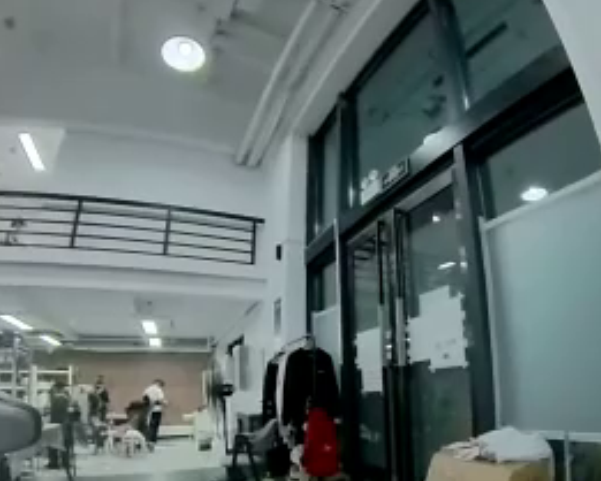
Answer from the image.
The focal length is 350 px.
> Judging from the image, how far is pixel (546, 346) from pixel (436, 392) (meters)? No need to be exact. Reply in plain English.
Straight line: 0.9 metres.
> Distance of pixel (436, 392) from the lens (meters)? No need to be exact. Reply in plain English.
2.0 metres.
> I'm trying to figure out if pixel (491, 35) or pixel (546, 346) is closer to the camera. Which? Reply in plain English.
Going with pixel (546, 346).
> please estimate depth for pixel (282, 247)
(in meters) No need to be exact. Reply in plain English.
Around 4.6 metres.
